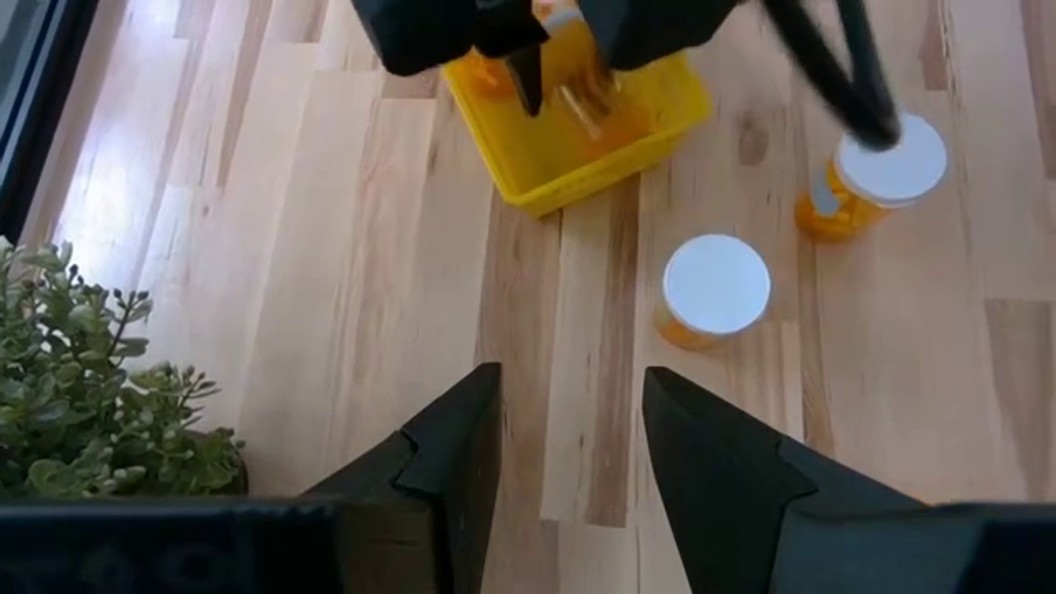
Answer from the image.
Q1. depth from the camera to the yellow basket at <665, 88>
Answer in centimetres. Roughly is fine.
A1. 29 cm

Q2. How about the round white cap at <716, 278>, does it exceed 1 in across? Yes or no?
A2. Yes

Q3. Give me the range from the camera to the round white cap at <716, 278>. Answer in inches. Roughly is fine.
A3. 9 in

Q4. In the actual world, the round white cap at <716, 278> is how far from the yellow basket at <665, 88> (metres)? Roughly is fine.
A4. 0.12 m

